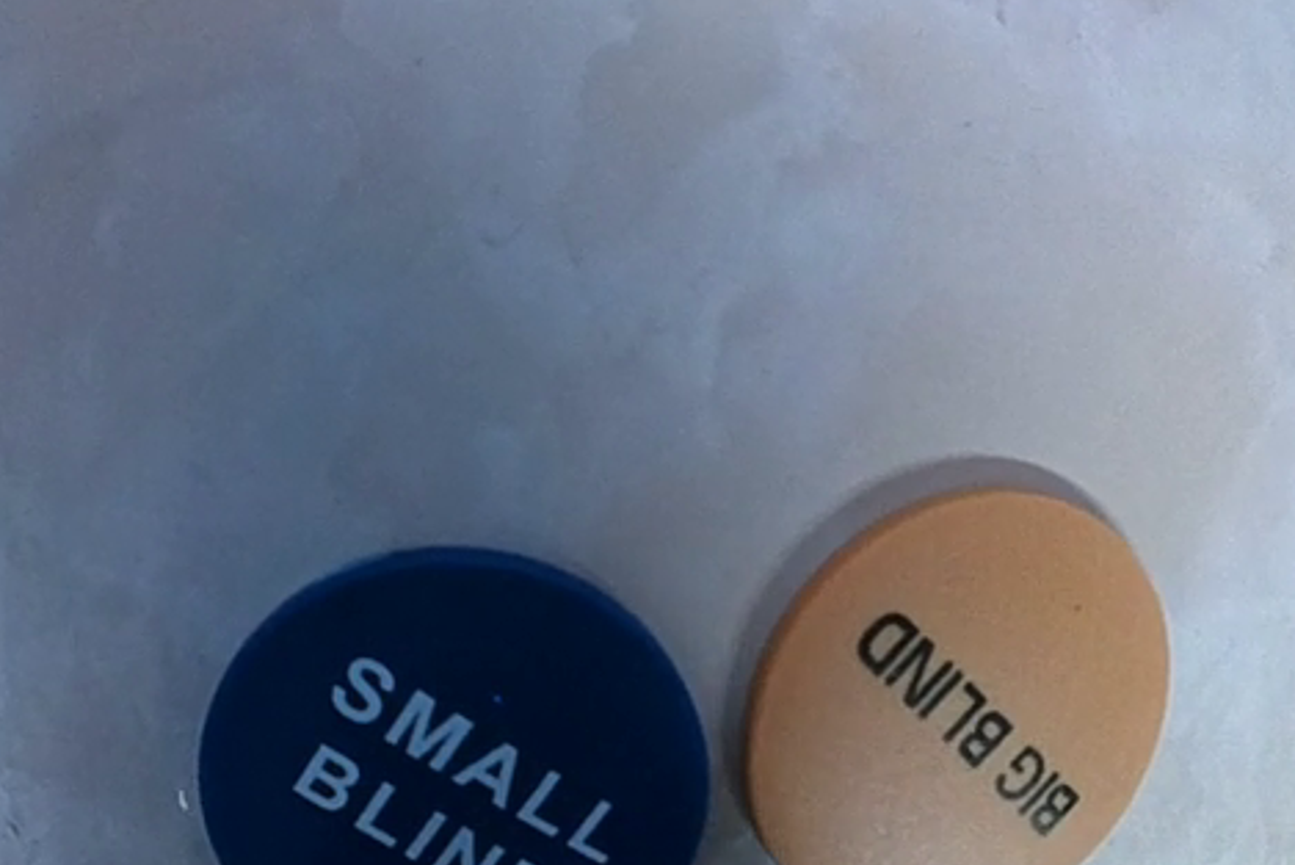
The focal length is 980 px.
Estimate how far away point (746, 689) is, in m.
0.091
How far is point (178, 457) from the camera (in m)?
0.084
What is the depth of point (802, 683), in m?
0.088
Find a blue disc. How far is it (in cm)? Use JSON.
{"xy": [454, 761], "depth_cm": 8.8}
